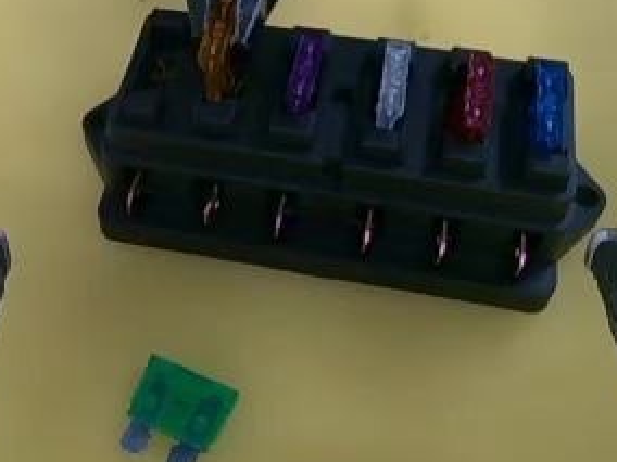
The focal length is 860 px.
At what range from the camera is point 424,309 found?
0.621 ft

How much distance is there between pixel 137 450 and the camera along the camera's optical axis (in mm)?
162

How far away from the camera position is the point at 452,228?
0.18 metres

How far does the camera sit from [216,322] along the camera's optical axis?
0.597 ft

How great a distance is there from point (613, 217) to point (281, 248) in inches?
3.12

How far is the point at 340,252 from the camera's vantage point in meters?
0.18

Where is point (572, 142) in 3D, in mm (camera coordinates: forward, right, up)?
(174, 51, 18)

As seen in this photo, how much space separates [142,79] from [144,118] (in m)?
0.01

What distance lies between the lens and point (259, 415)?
0.560 ft

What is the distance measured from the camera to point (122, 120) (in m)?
0.17

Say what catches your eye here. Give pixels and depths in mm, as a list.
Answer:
- amber fuse (218, 46): 164 mm

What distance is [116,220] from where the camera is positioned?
183 mm

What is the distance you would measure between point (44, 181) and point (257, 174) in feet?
0.18

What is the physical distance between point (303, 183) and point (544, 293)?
0.185 feet

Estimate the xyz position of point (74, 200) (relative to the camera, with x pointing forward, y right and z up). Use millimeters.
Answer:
(195, -53, 7)
